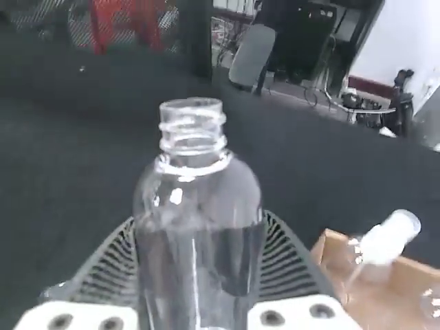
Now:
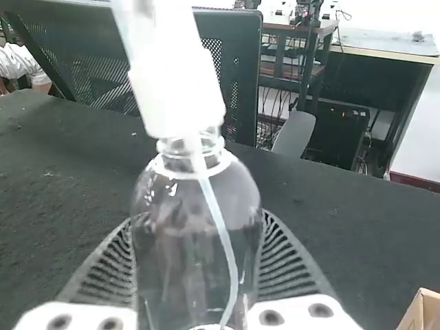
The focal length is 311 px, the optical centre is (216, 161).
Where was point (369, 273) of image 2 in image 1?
[295, 208]
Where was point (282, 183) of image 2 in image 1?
[232, 125]
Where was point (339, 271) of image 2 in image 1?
[271, 208]
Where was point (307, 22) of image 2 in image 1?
out of view
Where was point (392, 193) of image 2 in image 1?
[328, 132]
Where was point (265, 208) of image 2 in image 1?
hidden
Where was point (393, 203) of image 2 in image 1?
[327, 142]
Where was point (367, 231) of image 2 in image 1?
[300, 170]
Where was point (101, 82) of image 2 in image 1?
[38, 2]
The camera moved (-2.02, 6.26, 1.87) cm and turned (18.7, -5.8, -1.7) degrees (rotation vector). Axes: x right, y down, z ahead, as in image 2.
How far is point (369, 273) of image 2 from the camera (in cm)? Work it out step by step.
In image 1: (295, 208)
Lens distortion: small
Without the rotation = (295, 208) rotated by (-18.7, 5.8, 1.7) degrees = (338, 329)
Parallax in y = 329 - 273 = 56 px
Pixels from centre = 329 - 161 = 168 px
Depth = (focal length * move down - pixels from centre * move ahead) / parallax = (311 * 6.26 - 168 * 1.87) / 56 = (1946.86 - 314.16) / 56 = 1632.7 / 56 = 29.2 cm
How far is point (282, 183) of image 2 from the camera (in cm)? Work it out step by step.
In image 1: (232, 125)
Lens distortion: small
Without the rotation = (232, 125) rotated by (-18.7, 5.8, 1.7) degrees = (264, 229)
Parallax in y = 229 - 183 = 46 px
Pixels from centre = 229 - 161 = 68 px
Depth = (focal length * move down - pixels from centre * move ahead) / parallax = (311 * 6.26 - 68 * 1.87) / 46 = (1946.86 - 127.16) / 46 = 1819.7 / 46 = 39.6 cm
